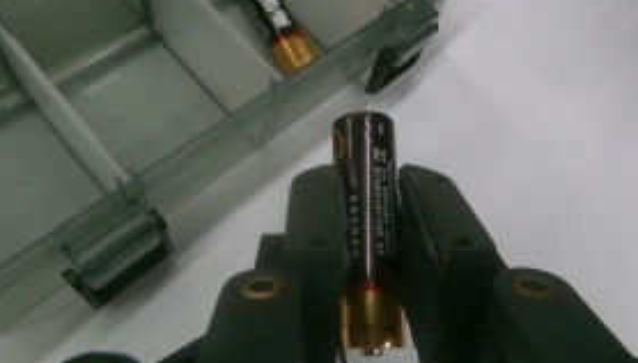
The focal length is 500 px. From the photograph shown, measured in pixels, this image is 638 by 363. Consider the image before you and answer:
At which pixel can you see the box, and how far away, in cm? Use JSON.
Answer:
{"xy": [212, 148], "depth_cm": 13.5}

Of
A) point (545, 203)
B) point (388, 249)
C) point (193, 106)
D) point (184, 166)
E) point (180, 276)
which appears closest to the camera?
point (388, 249)

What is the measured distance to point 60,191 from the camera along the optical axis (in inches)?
6.01

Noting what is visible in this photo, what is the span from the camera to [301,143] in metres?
0.180

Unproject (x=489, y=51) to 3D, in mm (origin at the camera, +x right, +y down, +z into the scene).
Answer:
(76, -57, 219)

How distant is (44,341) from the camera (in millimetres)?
138

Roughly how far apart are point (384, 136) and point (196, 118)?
0.314 feet

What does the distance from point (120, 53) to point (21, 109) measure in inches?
1.46

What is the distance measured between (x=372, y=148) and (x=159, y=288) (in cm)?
9.0

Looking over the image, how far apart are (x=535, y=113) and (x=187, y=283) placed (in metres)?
0.157

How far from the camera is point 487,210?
188 millimetres

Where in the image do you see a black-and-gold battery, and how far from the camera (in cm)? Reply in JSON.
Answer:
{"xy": [366, 212], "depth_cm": 9.0}

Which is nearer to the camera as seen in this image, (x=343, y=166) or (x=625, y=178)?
(x=343, y=166)

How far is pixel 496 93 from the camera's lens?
211 millimetres

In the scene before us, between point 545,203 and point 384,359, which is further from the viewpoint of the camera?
point 545,203

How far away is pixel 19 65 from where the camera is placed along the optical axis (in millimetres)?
133

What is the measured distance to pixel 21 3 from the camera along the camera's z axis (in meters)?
0.134

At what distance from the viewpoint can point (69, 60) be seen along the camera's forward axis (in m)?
0.166

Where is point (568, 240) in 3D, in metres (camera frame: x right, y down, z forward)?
(0.096, 0.023, 0.191)
